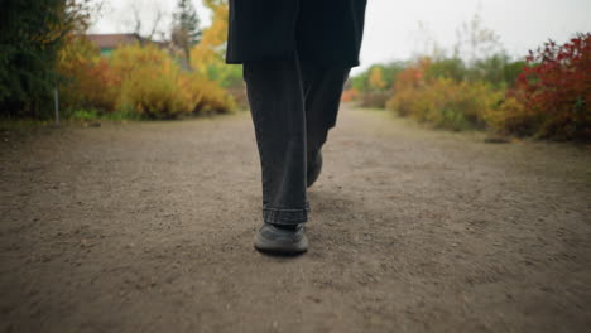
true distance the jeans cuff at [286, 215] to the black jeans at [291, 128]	209 millimeters.
